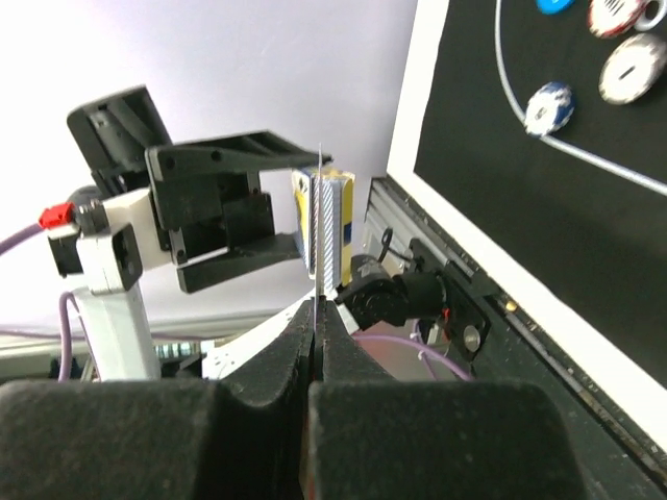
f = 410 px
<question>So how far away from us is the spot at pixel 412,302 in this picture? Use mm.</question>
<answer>519 mm</answer>
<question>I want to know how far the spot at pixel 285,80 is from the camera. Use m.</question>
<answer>0.635 m</answer>
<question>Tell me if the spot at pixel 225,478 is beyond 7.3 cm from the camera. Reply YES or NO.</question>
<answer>NO</answer>
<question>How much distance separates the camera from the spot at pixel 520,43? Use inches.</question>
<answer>15.6 in</answer>
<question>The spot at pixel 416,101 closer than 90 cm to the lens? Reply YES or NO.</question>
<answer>YES</answer>
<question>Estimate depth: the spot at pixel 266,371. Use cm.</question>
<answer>8.2 cm</answer>
